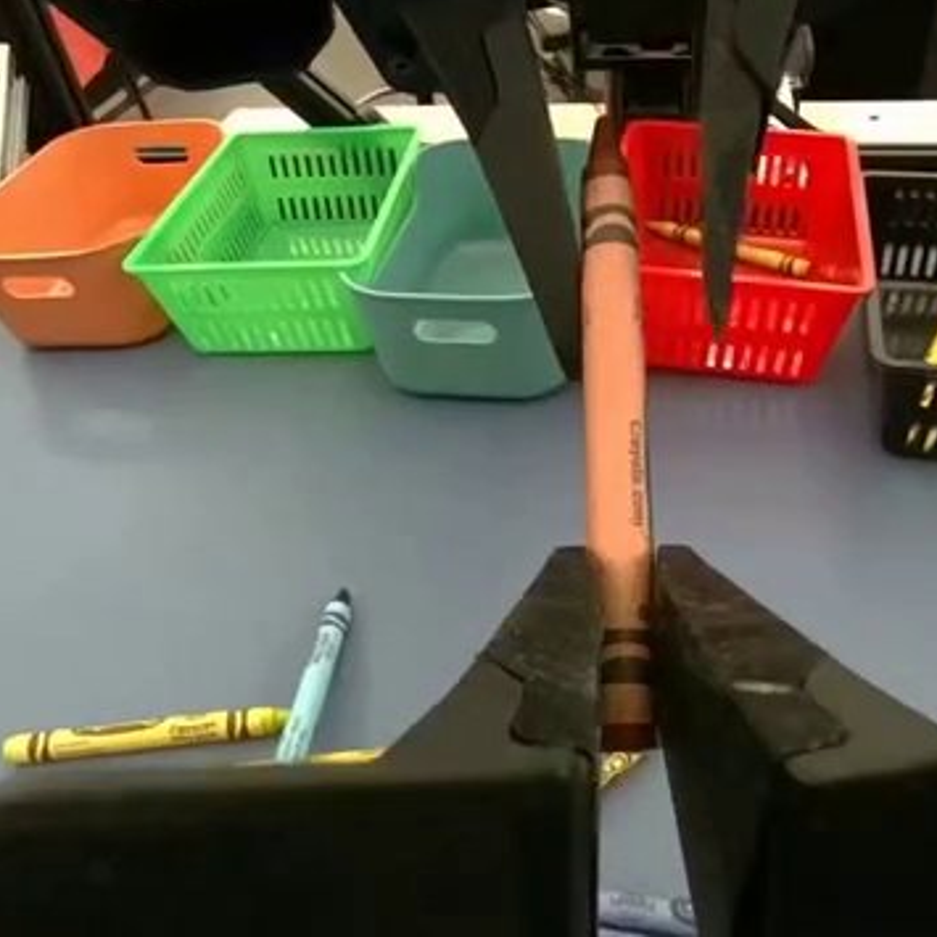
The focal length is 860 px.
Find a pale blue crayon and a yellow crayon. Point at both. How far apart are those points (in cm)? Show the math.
Pale blue crayon: pixel (336, 618), depth ≈ 28.5 cm
Yellow crayon: pixel (230, 724), depth ≈ 26.0 cm
Offset across the image ≈ 3.8 cm
Depth offset = 28.5 - 26.0 = 2.5 cm
Distance = √(offset across the image² + depth offset²) = √(3.8² + 2.5²) = 4.5 cm
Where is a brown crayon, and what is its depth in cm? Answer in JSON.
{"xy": [616, 423], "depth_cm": 11.3}
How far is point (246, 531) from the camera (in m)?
0.329
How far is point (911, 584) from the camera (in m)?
0.289
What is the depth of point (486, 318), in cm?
33.8
